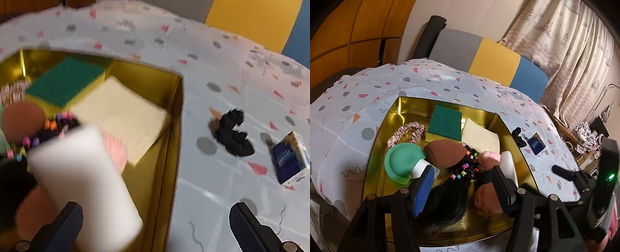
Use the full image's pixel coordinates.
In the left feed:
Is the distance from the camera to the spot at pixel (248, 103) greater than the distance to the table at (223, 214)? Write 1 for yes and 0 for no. 1
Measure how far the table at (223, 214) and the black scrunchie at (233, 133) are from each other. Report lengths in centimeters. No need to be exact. 12cm
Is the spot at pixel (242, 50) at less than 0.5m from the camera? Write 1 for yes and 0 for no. 0
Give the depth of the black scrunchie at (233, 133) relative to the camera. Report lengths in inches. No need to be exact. 11in
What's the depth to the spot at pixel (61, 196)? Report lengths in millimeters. 126mm
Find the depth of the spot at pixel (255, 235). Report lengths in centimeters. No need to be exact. 7cm
